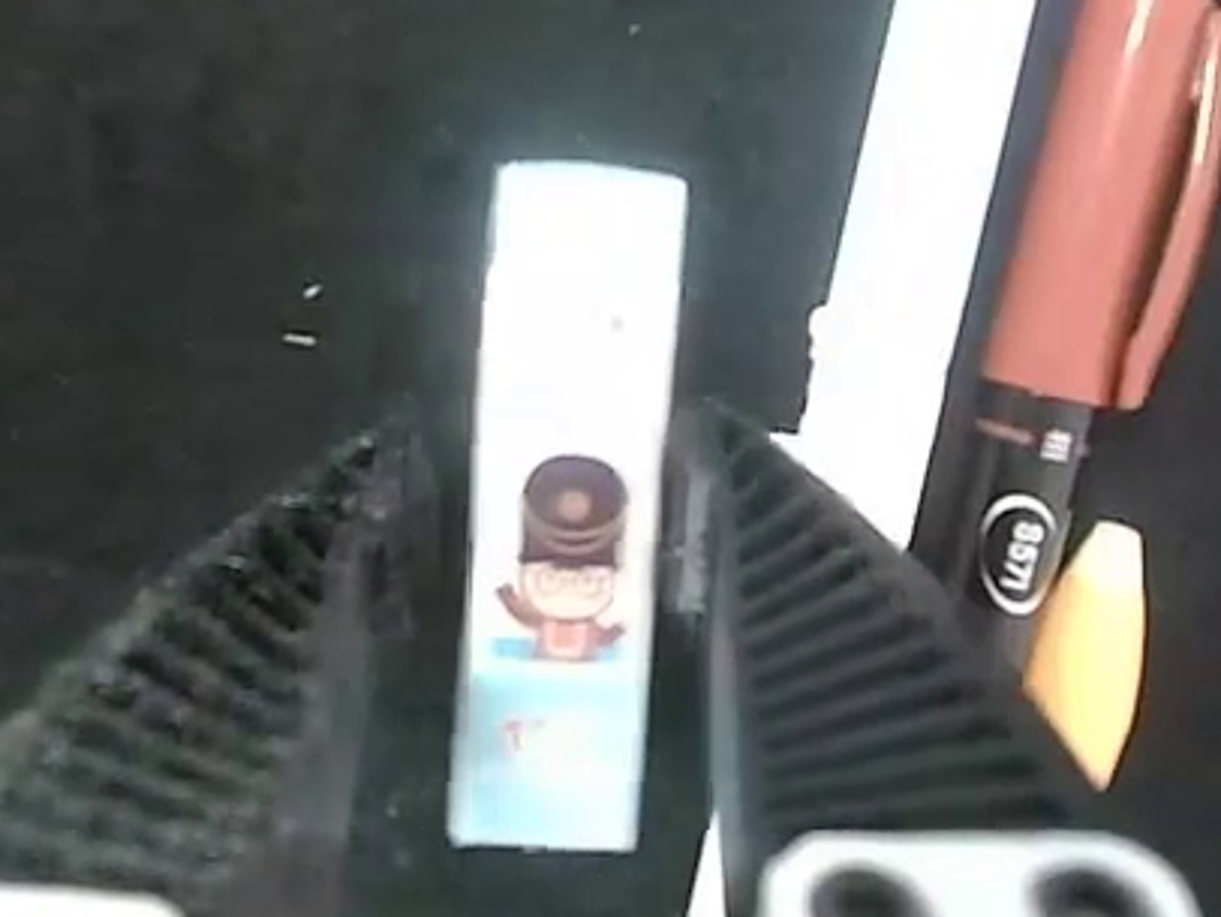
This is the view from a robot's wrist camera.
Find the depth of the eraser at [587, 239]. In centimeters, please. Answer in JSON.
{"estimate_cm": 11.5}
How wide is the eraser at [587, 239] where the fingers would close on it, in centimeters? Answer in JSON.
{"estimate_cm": 1.6}
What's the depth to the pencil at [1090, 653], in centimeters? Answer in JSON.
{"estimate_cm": 13.5}
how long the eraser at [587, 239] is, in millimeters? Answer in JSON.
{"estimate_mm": 60}
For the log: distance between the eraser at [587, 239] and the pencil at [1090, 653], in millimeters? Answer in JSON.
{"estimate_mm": 67}
